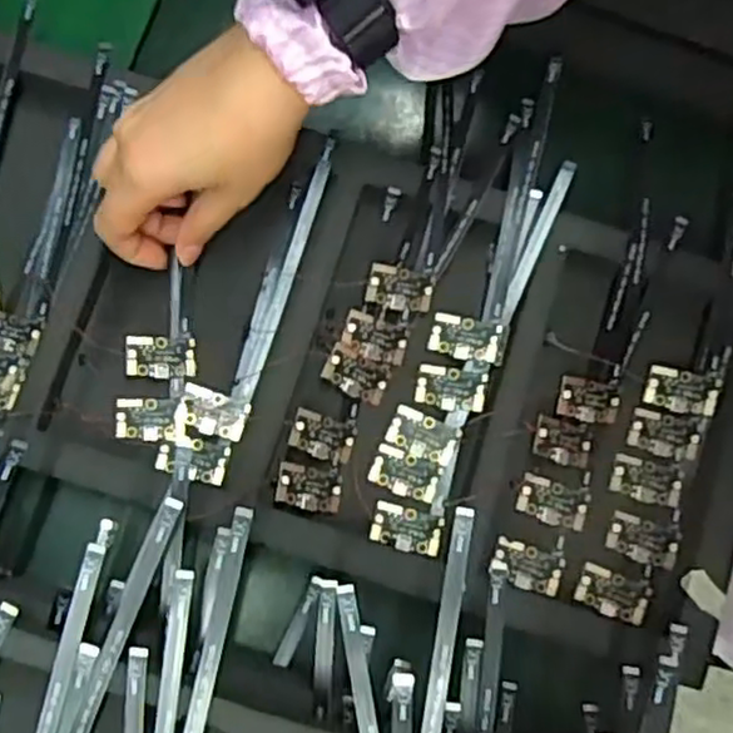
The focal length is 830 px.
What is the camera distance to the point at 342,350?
1.451ft

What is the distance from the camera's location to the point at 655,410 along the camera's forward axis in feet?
1.515

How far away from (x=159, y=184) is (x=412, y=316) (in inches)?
6.15

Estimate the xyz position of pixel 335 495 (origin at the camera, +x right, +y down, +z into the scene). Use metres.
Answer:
(-0.018, 0.068, 0.434)

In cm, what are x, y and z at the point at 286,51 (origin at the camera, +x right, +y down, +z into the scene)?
(-3.4, -12.8, 34.3)

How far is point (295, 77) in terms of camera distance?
0.349 m

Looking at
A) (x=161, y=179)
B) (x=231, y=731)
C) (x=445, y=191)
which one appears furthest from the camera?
(x=445, y=191)

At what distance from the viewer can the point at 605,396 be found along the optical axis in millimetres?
460

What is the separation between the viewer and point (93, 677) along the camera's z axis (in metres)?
0.311

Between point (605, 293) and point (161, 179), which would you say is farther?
point (605, 293)

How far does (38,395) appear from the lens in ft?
1.343

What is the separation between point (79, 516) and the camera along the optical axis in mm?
417

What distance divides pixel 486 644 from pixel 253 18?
0.923ft

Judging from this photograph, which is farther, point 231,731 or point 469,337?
point 469,337

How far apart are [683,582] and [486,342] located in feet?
0.513

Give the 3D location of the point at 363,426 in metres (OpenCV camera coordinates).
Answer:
(-0.003, 0.033, 0.445)

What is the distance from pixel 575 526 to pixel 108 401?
0.256 m

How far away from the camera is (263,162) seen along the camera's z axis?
14.90 inches

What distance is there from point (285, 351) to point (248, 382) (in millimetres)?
31

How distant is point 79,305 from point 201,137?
4.71 inches

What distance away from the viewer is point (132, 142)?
14.83 inches

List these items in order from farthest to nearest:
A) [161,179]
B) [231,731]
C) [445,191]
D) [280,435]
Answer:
[445,191] → [280,435] → [161,179] → [231,731]

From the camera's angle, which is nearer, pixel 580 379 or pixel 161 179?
pixel 161 179
